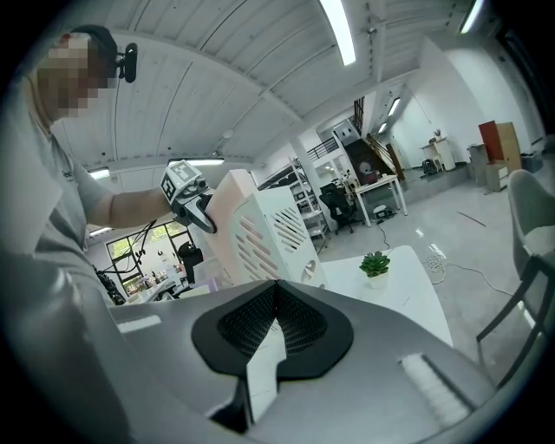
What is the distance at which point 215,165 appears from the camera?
3.277 m

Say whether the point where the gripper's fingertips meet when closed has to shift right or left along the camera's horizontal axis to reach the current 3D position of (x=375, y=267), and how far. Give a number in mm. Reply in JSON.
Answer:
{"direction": "right", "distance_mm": 242}

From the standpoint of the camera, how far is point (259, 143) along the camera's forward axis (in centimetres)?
332.5

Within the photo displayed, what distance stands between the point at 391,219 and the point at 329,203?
1267 millimetres

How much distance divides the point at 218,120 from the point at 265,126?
116.2cm

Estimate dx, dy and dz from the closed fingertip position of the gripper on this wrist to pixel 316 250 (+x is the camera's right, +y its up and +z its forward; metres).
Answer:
(0.782, -0.610, 2.380)

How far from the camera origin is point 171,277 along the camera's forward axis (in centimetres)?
393.0

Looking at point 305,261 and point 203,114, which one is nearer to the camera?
point 305,261

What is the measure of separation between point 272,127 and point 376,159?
18.111 feet

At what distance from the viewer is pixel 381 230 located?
189.6cm

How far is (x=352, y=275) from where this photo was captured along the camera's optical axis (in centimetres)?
35.8

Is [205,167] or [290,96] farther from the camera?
[205,167]

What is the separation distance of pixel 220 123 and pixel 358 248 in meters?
3.204

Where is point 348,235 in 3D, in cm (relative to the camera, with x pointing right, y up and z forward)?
(140.4, -37.6, 241.8)

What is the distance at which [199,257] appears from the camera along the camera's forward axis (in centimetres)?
131.3

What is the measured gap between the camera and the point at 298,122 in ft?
9.041

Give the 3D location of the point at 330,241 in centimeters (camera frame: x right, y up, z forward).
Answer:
(108.3, -50.9, 254.1)

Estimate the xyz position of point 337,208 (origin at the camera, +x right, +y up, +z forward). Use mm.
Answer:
(1231, 165, 2548)

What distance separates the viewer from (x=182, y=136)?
5.949 feet

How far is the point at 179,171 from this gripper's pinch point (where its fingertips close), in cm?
31.2

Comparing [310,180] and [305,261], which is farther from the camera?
[310,180]

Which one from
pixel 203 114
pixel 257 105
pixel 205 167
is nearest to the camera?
pixel 203 114

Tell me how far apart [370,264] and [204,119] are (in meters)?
2.704

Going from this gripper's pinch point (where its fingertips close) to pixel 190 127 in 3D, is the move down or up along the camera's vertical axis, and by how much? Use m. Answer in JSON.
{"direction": "up", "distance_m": 1.572}

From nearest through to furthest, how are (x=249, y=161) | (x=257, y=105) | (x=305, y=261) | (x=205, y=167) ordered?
(x=305, y=261)
(x=257, y=105)
(x=205, y=167)
(x=249, y=161)

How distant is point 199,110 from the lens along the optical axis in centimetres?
150.6

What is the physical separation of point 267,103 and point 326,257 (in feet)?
9.706
